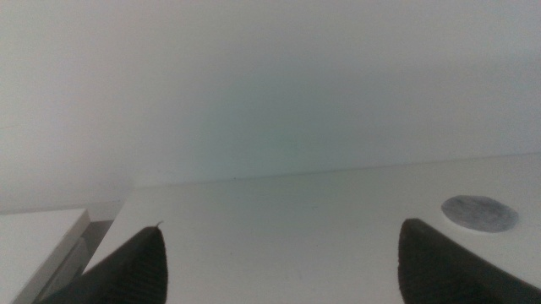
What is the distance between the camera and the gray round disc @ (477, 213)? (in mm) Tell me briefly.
Looking through the camera, the gray round disc @ (477, 213) is about 496mm away.
